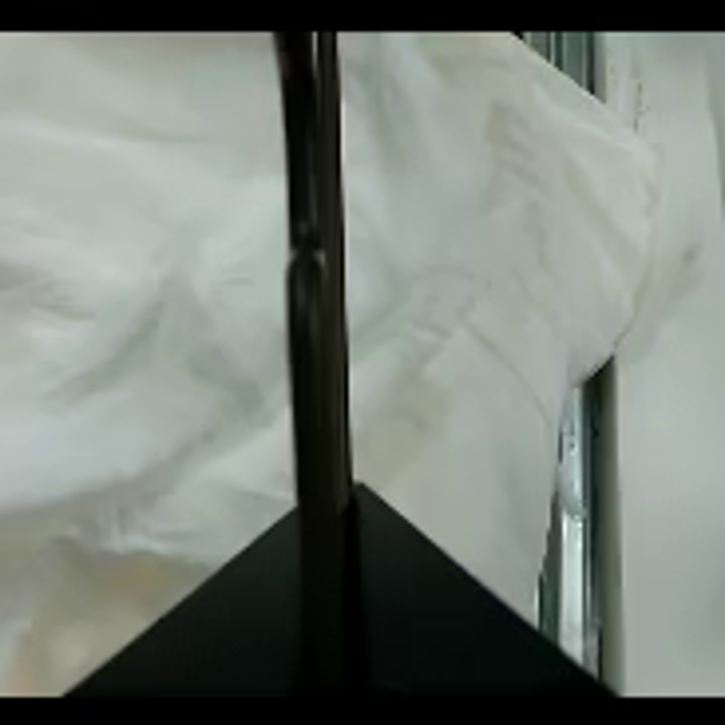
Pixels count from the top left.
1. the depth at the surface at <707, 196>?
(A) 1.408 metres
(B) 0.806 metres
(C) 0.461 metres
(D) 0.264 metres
(C) 0.461 metres
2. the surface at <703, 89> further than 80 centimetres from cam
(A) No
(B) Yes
(A) No
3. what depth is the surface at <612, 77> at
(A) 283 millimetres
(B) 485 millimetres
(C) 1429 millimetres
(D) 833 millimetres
(B) 485 millimetres
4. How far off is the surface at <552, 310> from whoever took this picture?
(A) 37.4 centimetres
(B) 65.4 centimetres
(A) 37.4 centimetres
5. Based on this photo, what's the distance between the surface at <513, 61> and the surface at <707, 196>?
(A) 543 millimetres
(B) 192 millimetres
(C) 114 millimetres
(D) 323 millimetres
(C) 114 millimetres
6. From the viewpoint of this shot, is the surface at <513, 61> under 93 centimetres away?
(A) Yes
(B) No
(A) Yes
